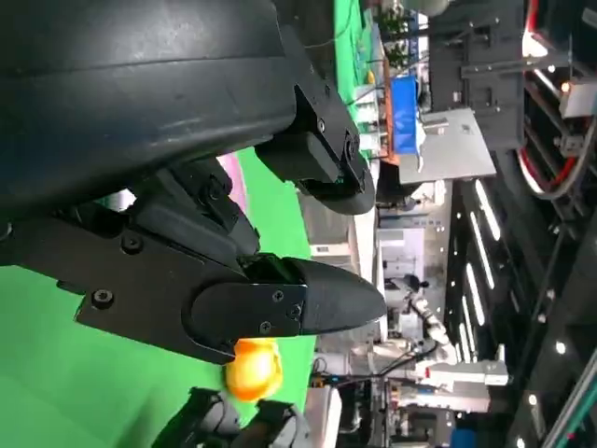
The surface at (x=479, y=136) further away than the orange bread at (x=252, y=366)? Yes
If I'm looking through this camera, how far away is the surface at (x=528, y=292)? 480.2 centimetres
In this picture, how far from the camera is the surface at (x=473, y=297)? 531.8 centimetres
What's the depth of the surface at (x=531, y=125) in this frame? 501.4 centimetres
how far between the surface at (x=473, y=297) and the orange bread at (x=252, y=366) 561.0 centimetres
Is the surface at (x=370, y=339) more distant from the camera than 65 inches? Yes
